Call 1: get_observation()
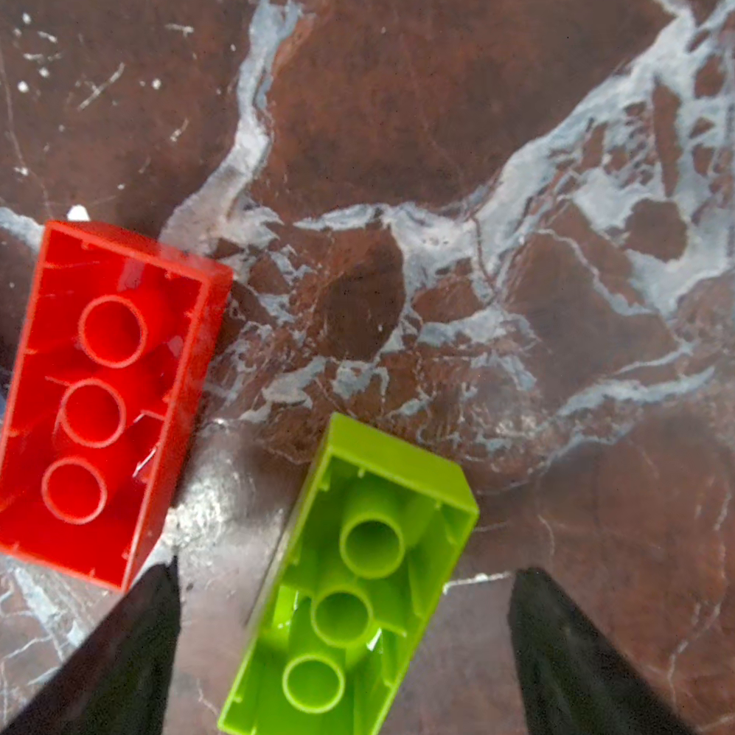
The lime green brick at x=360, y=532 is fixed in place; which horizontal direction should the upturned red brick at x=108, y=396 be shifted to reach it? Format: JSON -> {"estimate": "right"}
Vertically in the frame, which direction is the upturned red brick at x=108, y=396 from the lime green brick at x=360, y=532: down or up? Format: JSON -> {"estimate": "up"}
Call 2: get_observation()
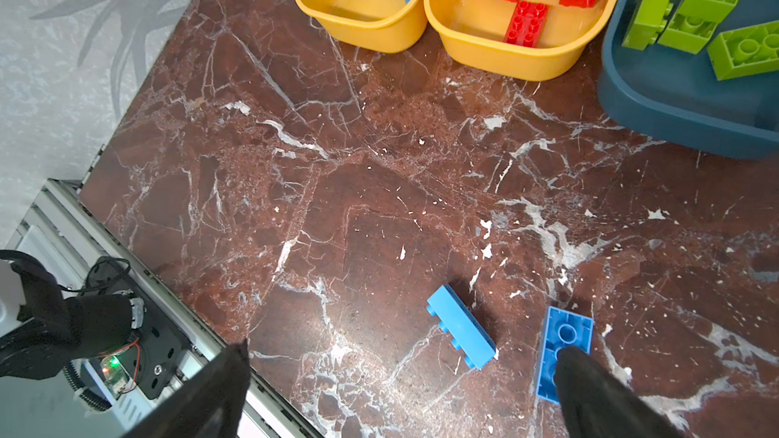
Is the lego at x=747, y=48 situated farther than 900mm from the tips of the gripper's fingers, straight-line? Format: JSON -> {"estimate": false}
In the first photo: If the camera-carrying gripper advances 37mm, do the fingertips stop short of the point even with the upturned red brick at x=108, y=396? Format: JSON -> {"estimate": false}
